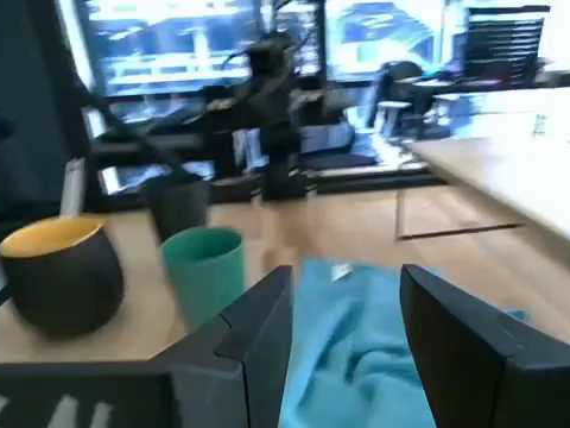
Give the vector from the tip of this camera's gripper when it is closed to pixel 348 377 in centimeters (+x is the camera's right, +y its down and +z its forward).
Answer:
(3.3, 11.4, 20.4)

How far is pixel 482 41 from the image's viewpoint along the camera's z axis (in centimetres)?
256.3

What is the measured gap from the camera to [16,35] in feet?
2.23

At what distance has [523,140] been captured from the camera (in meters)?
0.48

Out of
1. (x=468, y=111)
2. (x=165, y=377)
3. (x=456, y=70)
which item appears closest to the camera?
(x=165, y=377)

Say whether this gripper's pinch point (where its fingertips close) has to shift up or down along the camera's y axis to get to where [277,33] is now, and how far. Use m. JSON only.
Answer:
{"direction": "up", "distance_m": 0.293}

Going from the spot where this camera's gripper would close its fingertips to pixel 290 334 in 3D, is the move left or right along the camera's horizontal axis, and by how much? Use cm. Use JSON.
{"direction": "left", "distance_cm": 1.8}

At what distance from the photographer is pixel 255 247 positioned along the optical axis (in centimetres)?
59.1

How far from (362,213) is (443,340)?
62.5cm

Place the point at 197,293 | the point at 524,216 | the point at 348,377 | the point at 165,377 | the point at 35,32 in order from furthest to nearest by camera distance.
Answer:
the point at 35,32
the point at 197,293
the point at 348,377
the point at 524,216
the point at 165,377

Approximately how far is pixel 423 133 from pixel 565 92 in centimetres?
116.2

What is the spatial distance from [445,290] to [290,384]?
0.25 metres

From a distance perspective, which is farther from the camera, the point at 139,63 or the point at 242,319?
the point at 139,63

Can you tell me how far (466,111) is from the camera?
3.14m

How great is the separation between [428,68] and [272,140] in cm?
312.3

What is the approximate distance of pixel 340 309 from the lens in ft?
1.29

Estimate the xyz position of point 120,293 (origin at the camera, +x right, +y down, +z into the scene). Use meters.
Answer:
(-0.181, 0.087, 0.441)

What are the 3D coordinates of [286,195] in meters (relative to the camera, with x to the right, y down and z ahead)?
(0.006, -0.037, 0.783)

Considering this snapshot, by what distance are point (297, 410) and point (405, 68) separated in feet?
11.77

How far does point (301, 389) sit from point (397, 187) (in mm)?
585

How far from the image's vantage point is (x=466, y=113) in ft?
10.33

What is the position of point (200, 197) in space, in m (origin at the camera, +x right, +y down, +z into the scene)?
(-0.100, -0.019, 0.471)

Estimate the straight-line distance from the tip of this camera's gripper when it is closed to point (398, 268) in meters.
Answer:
0.42

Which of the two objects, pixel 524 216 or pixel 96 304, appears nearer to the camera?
pixel 524 216

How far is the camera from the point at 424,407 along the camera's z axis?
9.98 inches

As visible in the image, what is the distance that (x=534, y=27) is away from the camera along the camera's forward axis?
8.196 ft

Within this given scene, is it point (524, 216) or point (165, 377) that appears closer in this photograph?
point (165, 377)
